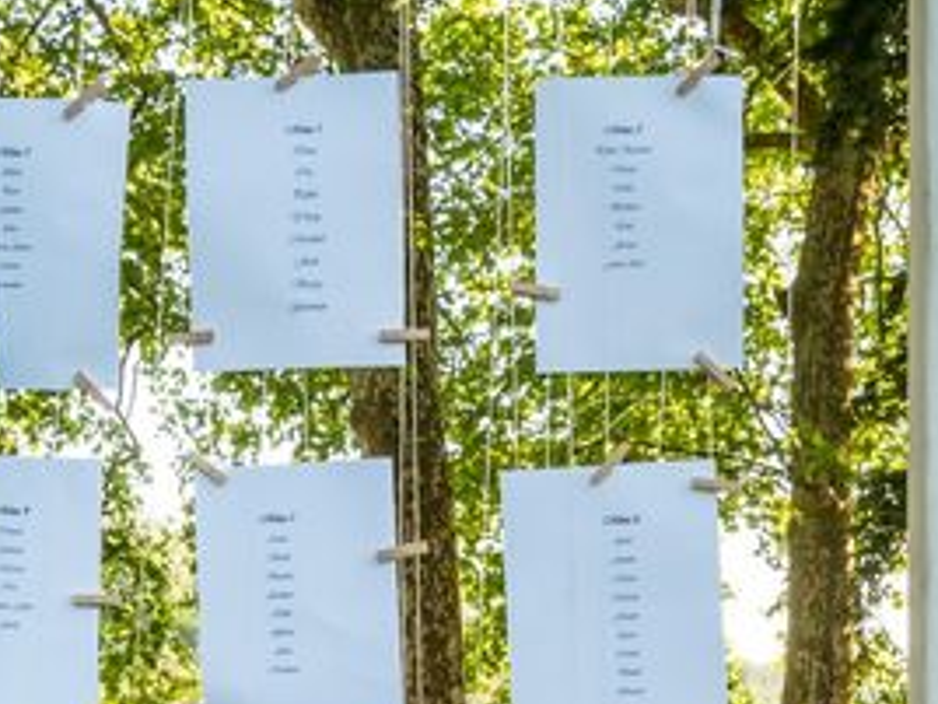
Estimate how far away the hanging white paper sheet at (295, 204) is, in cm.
224.6
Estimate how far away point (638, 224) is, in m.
2.223
